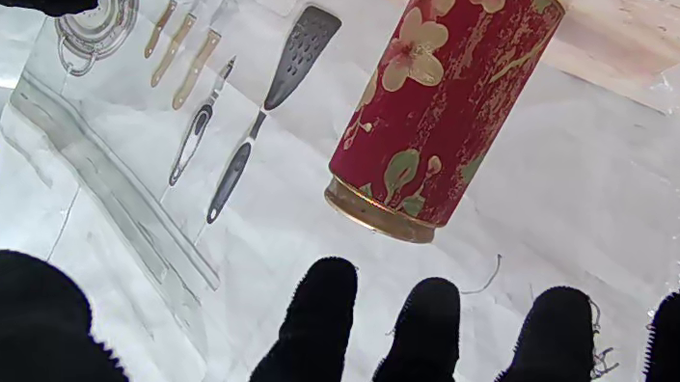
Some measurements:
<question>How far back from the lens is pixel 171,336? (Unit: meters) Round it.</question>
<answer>approximately 0.81 meters</answer>
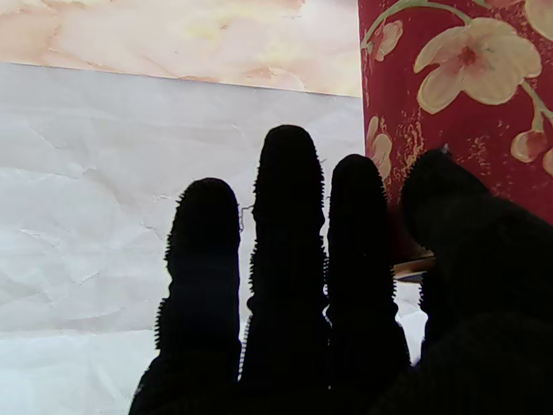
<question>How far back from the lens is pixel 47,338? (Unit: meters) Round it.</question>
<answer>approximately 0.29 meters</answer>
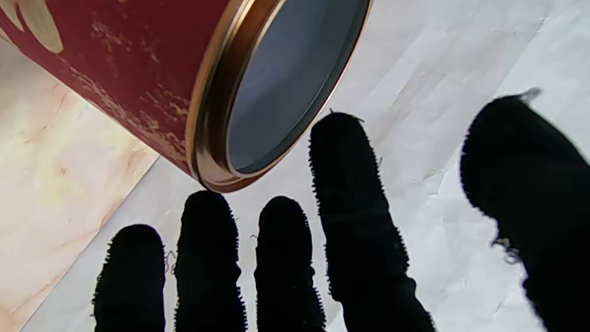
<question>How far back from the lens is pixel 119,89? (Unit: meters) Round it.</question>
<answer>approximately 0.10 meters</answer>
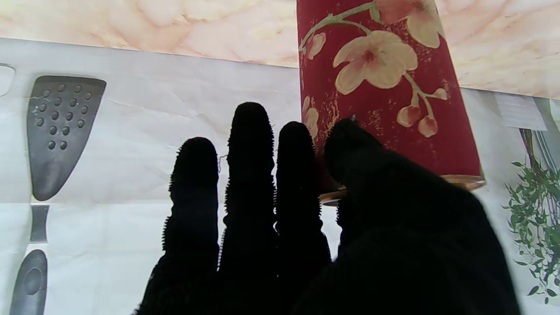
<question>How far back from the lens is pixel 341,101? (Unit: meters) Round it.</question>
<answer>approximately 0.12 meters</answer>
